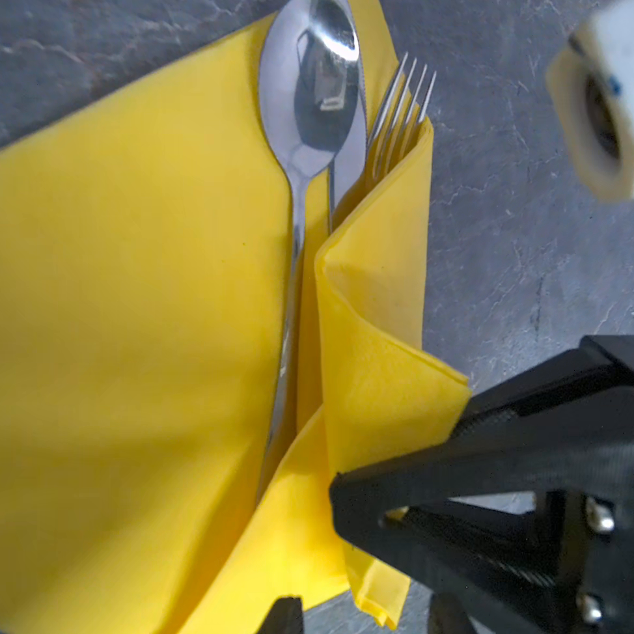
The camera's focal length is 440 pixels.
(1) On which side should I place a label so it stays clear of the yellow napkin at pixel (0, 374), left or right?
Solution: right
(2) If you index the photo as a matrix with rows counted from the top, does the knife at pixel (347, 168) sit in an earlier row than the spoon at pixel (308, 65)?
Solution: no
